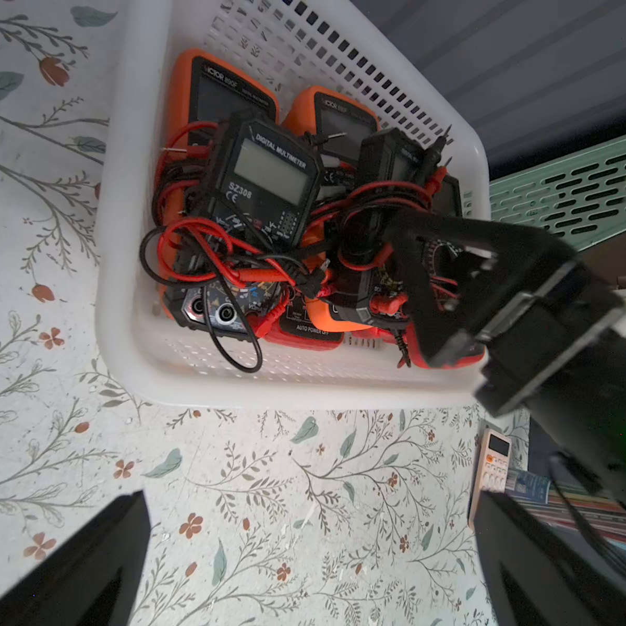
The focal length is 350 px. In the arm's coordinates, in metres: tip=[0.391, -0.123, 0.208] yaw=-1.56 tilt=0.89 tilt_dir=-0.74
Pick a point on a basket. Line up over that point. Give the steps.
Basket: pixel (298, 44)
Where the gripper would land: (127, 423)
Offset right in the image ≈ 0.085 m
Offset up in the image ≈ 0.260 m
Image right, in the arm's axes = (cos(yaw), sin(yaw)) = (cos(-1.56), sin(-1.56)) = (0.011, -1.000)
Image up, in the arm's axes = (-sin(yaw), cos(yaw)) = (1.000, 0.011)
Move = offset right × image right + offset up × image up = 0.085 × (0.011, -1.000) + 0.260 × (1.000, 0.011) = (0.261, -0.082) m
New position = tip + move = (0.391, -0.123) + (0.261, -0.082) = (0.652, -0.205) m
Distance to move = √(0.261² + (-0.082)²) = 0.274 m
Lined up to begin with (within 0.02 m)? 0.274 ≥ 0.02, so no
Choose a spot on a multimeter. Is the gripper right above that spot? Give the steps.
Multimeter: pixel (260, 181)
Where the gripper would land: (127, 423)
Offset right in the image ≈ 0.036 m
Offset up in the image ≈ 0.133 m
Image right, in the arm's axes = (cos(yaw), sin(yaw)) = (cos(-1.56), sin(-1.56)) = (0.011, -1.000)
Image up, in the arm's axes = (-sin(yaw), cos(yaw)) = (1.000, 0.011)
Move = offset right × image right + offset up × image up = 0.036 × (0.011, -1.000) + 0.133 × (1.000, 0.011) = (0.133, -0.035) m
New position = tip + move = (0.391, -0.123) + (0.133, -0.035) = (0.524, -0.158) m
Distance to move = √(0.133² + (-0.035)²) = 0.138 m
Lined up (within 0.02 m)? 0.138 ≥ 0.02, so no
